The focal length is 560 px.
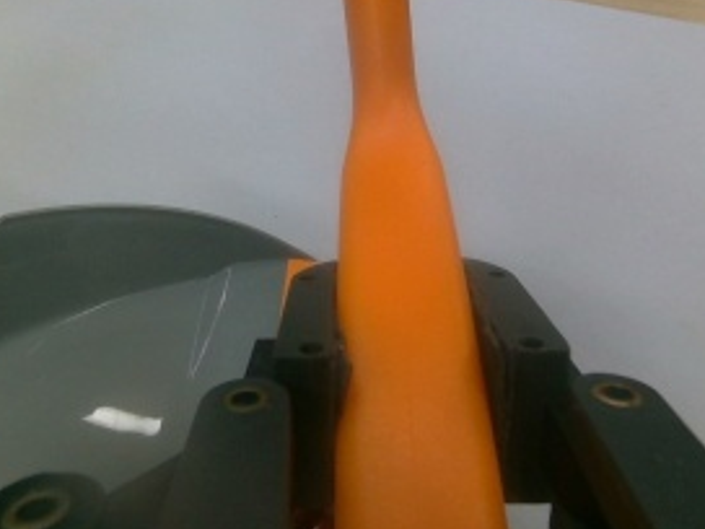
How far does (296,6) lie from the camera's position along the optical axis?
1.115ft

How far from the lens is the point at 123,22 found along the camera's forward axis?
0.34m

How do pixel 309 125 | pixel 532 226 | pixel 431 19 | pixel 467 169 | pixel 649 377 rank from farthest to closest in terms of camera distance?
pixel 431 19 → pixel 309 125 → pixel 467 169 → pixel 532 226 → pixel 649 377

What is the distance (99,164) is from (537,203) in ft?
0.59

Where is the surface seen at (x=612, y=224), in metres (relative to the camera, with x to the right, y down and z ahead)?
(0.090, -0.014, 0.196)

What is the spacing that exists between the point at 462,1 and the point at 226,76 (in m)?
0.15

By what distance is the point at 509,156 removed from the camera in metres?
0.23

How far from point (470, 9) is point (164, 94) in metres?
0.18

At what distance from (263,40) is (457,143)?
143 mm

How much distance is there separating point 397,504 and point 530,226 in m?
0.15

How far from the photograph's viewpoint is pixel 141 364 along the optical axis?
0.523ft

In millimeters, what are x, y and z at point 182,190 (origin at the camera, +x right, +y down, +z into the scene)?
(-68, -29, 224)

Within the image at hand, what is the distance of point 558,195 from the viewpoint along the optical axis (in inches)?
8.19

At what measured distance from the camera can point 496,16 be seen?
0.31m

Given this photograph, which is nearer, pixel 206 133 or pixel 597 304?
pixel 597 304

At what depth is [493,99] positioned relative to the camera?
256 mm

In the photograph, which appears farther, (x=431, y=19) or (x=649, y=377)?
(x=431, y=19)

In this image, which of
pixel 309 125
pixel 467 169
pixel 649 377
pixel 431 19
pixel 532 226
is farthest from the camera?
pixel 431 19

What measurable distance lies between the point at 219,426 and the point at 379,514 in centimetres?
2.2

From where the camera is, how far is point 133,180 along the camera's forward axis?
232 millimetres

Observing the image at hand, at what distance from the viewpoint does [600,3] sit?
1.179 ft

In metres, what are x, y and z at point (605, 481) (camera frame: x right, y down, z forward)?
(0.027, 0.023, 0.059)

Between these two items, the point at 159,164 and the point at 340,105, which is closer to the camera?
the point at 159,164
